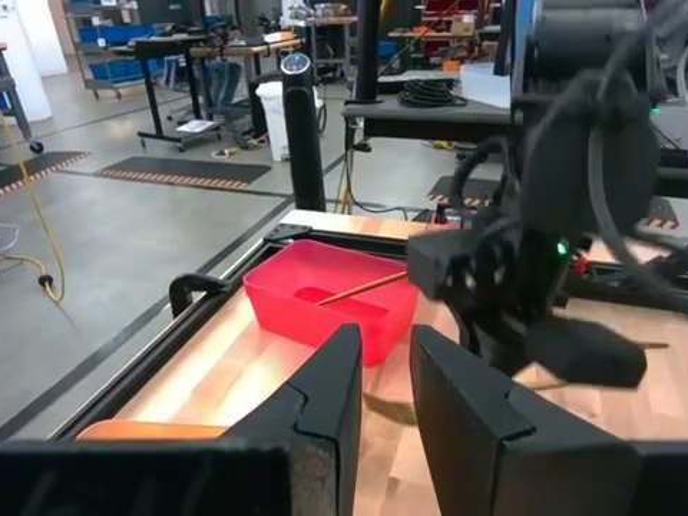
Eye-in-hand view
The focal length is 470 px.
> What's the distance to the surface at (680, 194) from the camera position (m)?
0.838
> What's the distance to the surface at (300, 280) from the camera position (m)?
0.633
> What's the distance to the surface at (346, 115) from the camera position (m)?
1.010
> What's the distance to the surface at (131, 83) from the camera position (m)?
5.890
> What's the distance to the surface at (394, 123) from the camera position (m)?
0.992
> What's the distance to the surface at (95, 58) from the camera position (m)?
5.748
